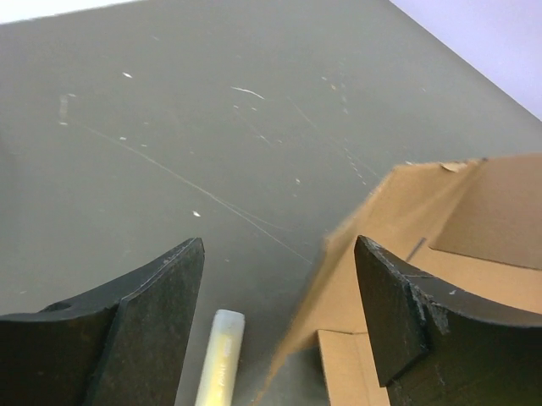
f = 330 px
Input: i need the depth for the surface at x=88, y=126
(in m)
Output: Approximately 0.315 m
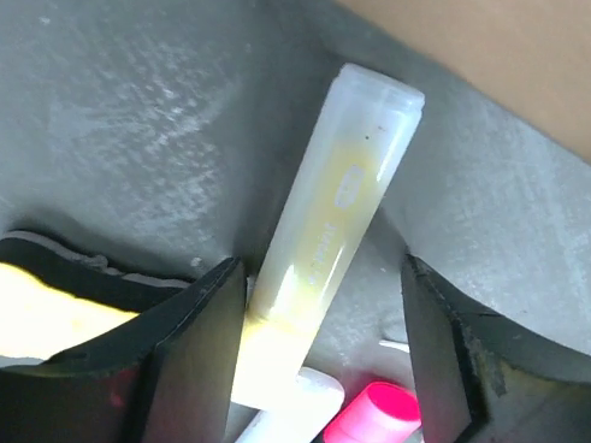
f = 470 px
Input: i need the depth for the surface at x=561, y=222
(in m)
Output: Approximately 0.138 m
